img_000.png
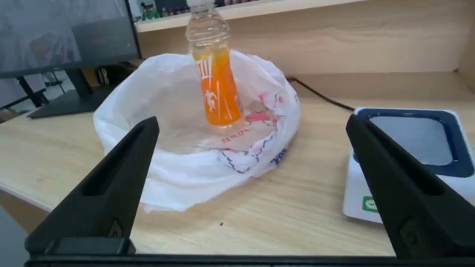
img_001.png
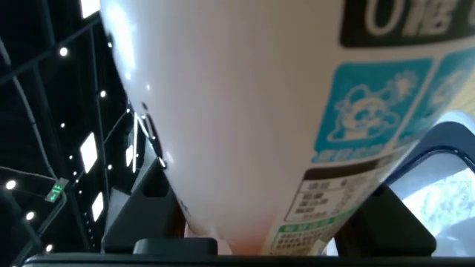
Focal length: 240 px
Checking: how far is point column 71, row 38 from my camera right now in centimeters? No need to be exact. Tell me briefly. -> About 270 cm from the camera.
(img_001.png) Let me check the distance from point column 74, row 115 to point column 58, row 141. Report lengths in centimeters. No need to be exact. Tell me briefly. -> Approximately 37 cm.
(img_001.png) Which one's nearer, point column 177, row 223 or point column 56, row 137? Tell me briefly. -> Point column 177, row 223 is in front.
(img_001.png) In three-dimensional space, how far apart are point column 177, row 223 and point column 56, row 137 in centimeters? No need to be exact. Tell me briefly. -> Straight line: 324 cm.
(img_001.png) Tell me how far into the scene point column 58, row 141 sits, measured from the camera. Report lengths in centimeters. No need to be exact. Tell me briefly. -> Looks like 269 cm.
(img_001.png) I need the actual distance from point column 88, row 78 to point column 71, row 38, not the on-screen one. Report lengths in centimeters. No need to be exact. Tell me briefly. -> 50 cm
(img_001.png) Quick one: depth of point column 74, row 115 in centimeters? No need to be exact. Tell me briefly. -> Somewhere near 287 cm.
